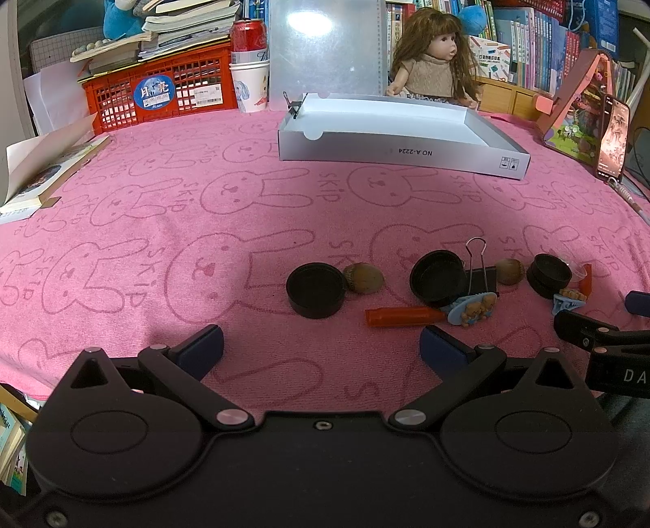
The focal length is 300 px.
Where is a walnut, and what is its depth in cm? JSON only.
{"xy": [364, 277], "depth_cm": 17.3}
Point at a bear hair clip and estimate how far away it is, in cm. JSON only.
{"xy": [473, 309], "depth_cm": 15.5}
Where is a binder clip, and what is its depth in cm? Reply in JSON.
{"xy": [479, 270], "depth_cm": 17.3}
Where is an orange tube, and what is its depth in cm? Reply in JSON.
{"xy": [402, 316], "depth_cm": 15.8}
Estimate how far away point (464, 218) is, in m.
0.24
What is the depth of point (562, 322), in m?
0.15
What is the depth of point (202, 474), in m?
0.04
